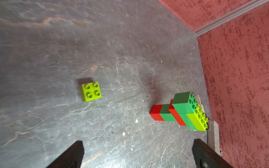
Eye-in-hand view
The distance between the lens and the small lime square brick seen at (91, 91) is 22.3 centimetres.
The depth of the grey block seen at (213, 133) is 57.0 centimetres.
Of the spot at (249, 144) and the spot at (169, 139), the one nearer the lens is the spot at (169, 139).
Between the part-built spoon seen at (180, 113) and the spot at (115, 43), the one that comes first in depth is the part-built spoon seen at (180, 113).
